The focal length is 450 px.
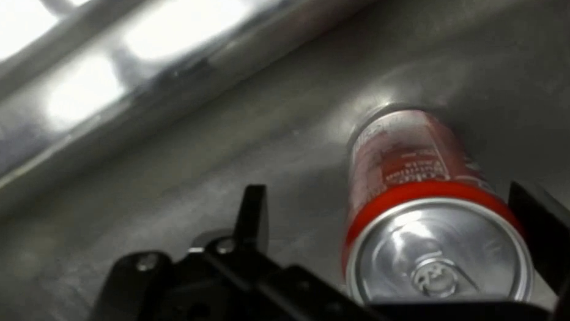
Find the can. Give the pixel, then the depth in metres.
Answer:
[436,246], 0.128 metres

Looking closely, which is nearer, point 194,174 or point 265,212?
point 265,212

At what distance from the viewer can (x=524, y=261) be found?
0.410 ft

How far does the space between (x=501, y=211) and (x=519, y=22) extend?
0.099 meters

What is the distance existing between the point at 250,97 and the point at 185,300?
0.110 m

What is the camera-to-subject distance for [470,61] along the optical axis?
0.190 m

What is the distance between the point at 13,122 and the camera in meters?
0.112

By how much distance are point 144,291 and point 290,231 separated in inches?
5.03

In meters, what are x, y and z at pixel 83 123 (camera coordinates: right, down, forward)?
(-0.050, -0.009, 0.114)

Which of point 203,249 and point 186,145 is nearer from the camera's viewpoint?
point 203,249

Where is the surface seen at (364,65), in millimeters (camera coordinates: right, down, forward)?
(35, -42, 196)

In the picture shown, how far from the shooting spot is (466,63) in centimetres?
19.1

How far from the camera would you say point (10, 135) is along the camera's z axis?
0.374 feet

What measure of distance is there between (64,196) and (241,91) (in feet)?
0.349

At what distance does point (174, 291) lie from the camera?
4.41 inches

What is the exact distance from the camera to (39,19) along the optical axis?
9.7cm

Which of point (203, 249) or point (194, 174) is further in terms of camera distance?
point (194, 174)

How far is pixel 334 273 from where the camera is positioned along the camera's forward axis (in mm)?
231
